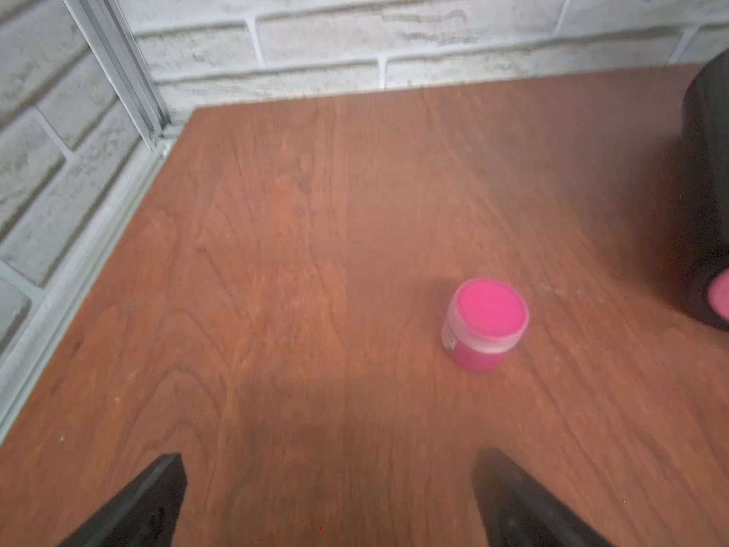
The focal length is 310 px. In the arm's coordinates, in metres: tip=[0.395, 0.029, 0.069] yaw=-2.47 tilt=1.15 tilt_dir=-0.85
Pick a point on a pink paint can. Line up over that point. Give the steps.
Pink paint can: at (487, 314)
Spot straight below the gripper: (347, 486)
Offset right in the image ≈ 0.069 m
Offset up in the image ≈ 0.056 m
Image right, in the arm's axes = (cos(yaw), sin(yaw)) = (cos(-2.47), sin(-2.47)) = (-0.783, -0.622)
Image up, in the arm's axes = (-sin(yaw), cos(yaw)) = (0.622, -0.783)
Move = offset right × image right + offset up × image up = 0.069 × (-0.783, -0.622) + 0.056 × (0.622, -0.783) = (-0.019, -0.087) m
Goal = tip + move = (0.395, 0.029) + (-0.019, -0.087) = (0.376, -0.058) m
Length of the move = √((-0.019)² + (-0.087)²) = 0.089 m
Lined up before the move (within 0.02 m)? 0.089 ≥ 0.02, so no
